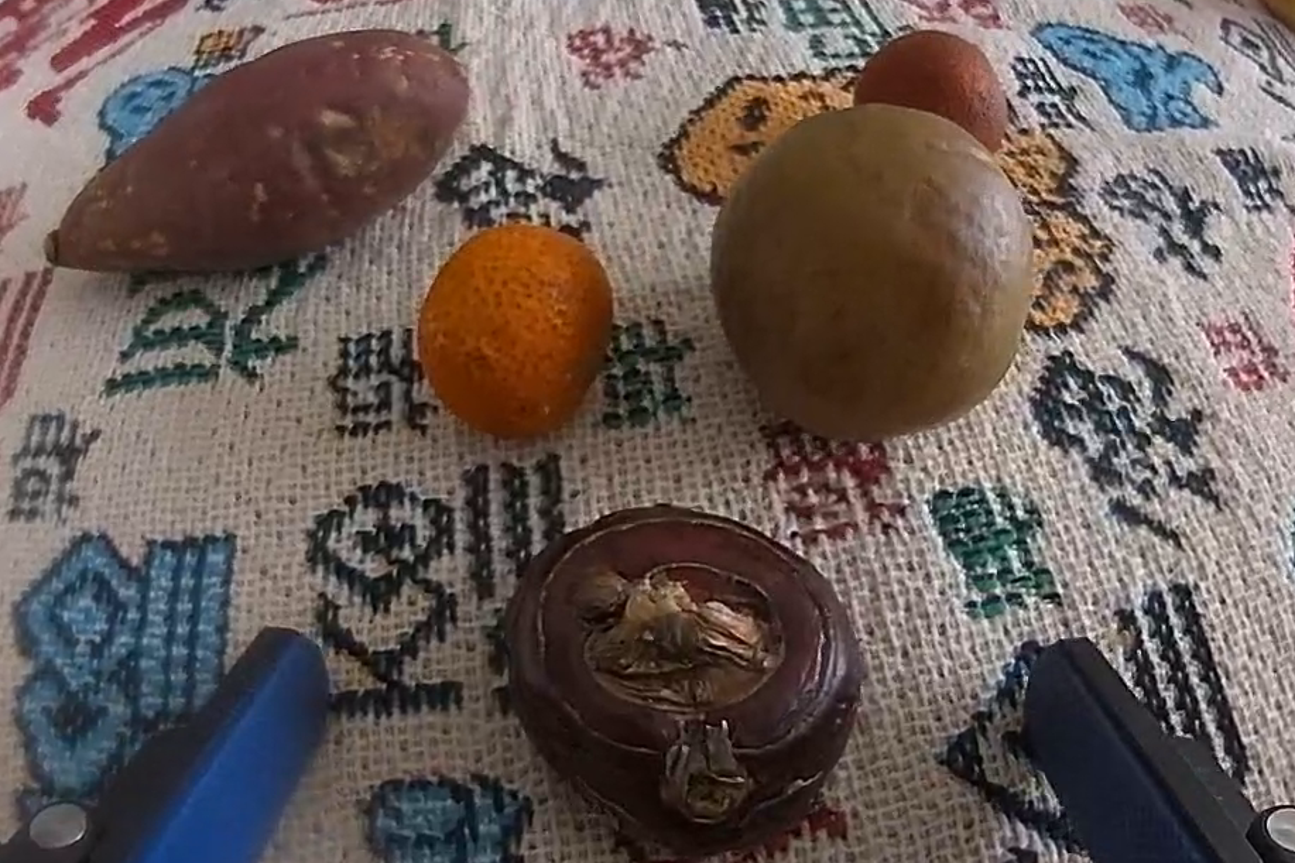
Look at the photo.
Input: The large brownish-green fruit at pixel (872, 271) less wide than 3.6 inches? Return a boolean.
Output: True
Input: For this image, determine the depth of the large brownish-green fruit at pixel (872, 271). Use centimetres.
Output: Around 10.9 centimetres
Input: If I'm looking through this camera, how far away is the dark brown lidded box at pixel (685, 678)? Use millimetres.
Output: Around 93 millimetres
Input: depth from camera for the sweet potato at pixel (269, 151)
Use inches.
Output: Around 5.3 inches
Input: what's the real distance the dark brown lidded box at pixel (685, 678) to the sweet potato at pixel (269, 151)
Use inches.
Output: Around 4.3 inches
